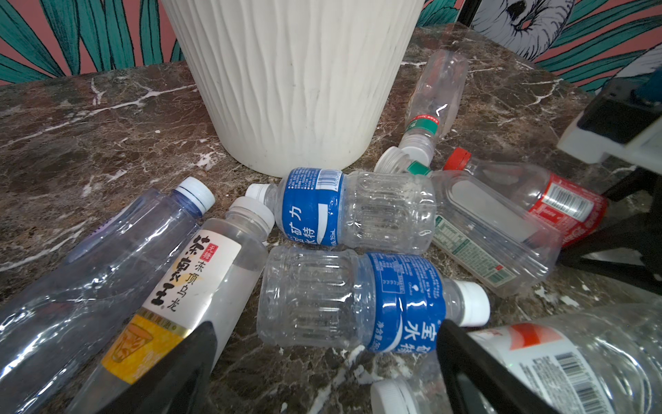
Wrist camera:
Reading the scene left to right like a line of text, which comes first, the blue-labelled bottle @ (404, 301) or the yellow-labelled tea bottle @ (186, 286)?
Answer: The yellow-labelled tea bottle.
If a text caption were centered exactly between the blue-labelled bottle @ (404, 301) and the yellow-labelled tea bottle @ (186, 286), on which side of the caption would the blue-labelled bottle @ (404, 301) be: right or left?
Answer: Right.
